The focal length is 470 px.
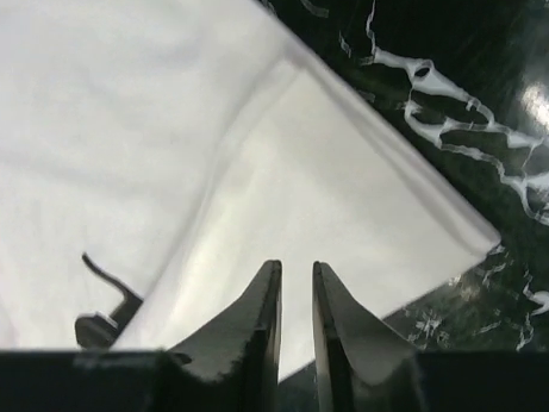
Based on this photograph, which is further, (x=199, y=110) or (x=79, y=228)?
(x=79, y=228)

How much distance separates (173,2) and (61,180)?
13.6 centimetres

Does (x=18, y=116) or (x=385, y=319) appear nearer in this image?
(x=385, y=319)

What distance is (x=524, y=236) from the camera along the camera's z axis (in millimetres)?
203

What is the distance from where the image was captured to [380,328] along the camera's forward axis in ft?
0.299

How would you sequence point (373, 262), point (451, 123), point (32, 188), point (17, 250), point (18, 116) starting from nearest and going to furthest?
point (451, 123), point (373, 262), point (18, 116), point (32, 188), point (17, 250)

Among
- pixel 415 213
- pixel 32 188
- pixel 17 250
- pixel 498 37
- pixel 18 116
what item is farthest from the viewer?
pixel 17 250

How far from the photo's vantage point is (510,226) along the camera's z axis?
203mm

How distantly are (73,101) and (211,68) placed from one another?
0.288ft

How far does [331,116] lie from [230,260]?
10.7 cm

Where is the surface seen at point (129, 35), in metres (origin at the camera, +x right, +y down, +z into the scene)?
(-0.069, -0.081, 0.225)

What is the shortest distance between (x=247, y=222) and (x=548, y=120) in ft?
0.493

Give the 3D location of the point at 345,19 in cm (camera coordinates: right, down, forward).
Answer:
(2.9, -7.5, 18.8)

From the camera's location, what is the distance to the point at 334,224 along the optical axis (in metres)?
0.235

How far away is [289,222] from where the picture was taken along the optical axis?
24.3 cm

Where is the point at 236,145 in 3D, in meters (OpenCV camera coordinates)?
(-0.019, -0.030, 0.233)

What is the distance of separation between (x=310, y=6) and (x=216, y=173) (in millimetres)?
96

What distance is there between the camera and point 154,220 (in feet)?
0.908

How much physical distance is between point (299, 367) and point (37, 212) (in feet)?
0.642

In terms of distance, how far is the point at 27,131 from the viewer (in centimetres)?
27.8

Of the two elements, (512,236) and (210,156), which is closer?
(512,236)

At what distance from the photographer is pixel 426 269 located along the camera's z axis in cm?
22.9

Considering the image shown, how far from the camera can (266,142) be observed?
0.226 meters
